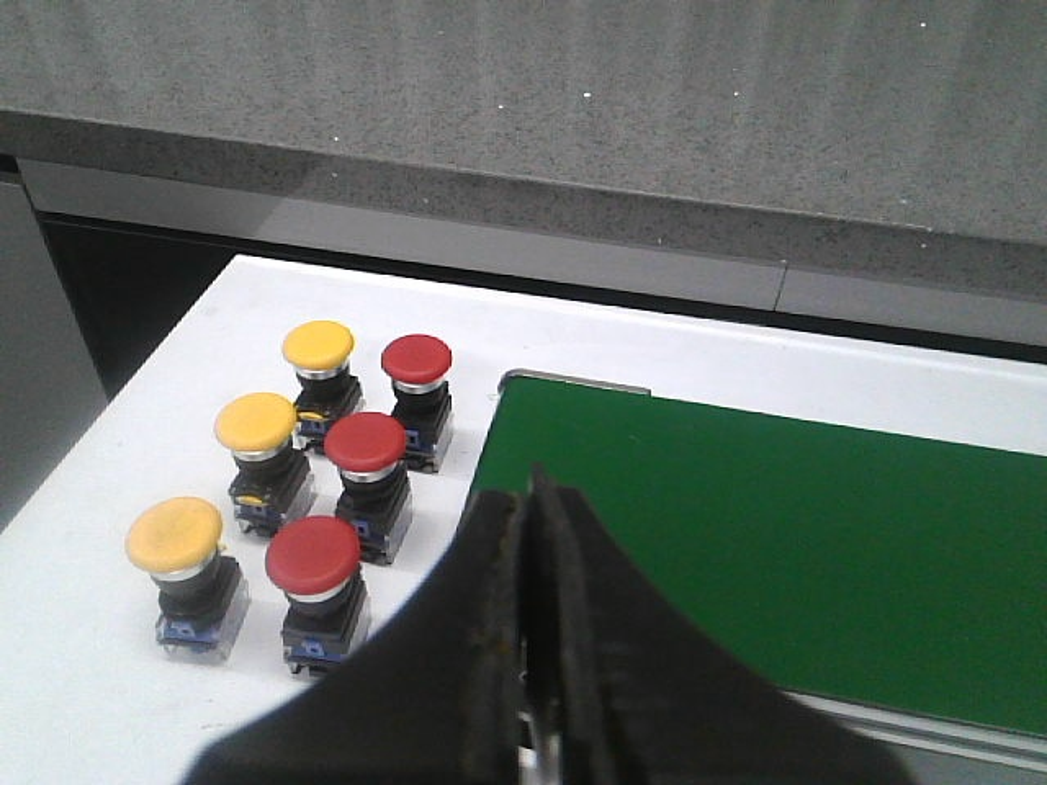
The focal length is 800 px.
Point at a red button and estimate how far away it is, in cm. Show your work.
Location: (311, 556)
Opposite edges: (267, 555), (359, 555)
Span in pixels = 359 - 267 = 92 px
Physical span ≈ 3.7 cm
Depth = focal length * physical span / span in pixels = 800 * 3.7 / 92 = 32.2 cm
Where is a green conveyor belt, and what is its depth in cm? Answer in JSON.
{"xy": [867, 565], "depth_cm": 34.5}
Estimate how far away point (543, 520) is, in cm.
10.8
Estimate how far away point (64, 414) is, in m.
0.82
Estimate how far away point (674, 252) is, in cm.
56.7
